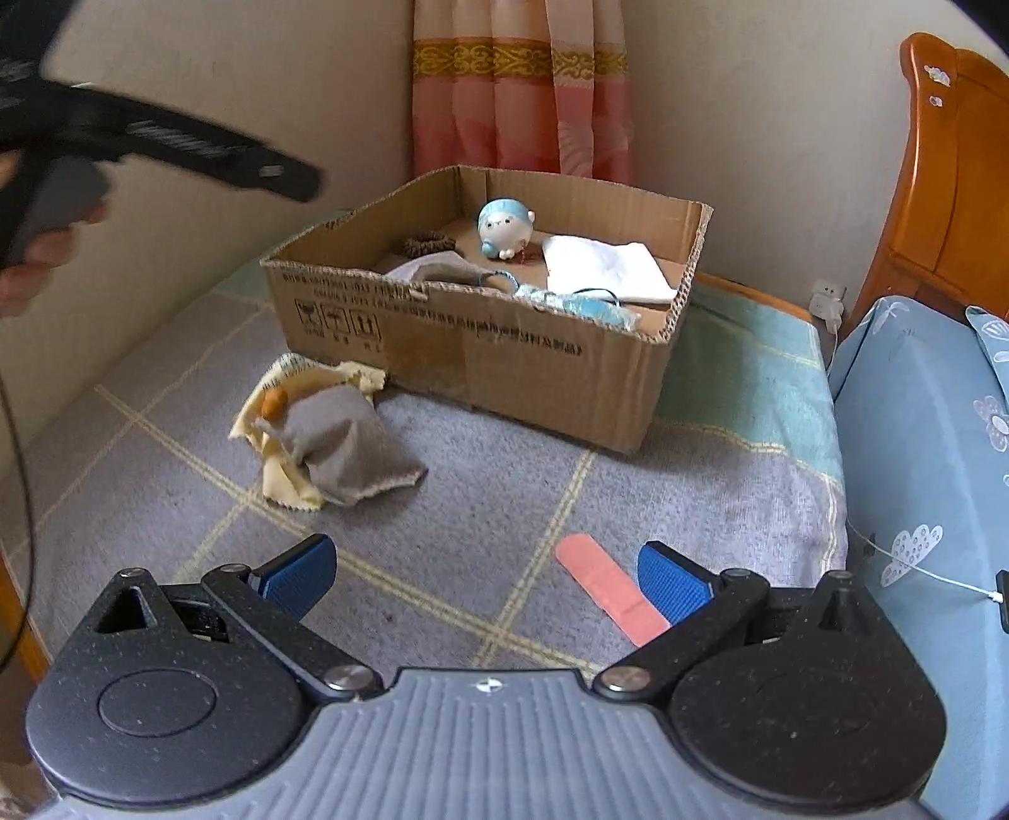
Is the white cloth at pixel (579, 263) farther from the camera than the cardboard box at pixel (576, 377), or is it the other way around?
white cloth
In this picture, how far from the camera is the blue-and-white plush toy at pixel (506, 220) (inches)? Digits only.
14.0
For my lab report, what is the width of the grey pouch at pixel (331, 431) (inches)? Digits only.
1.9
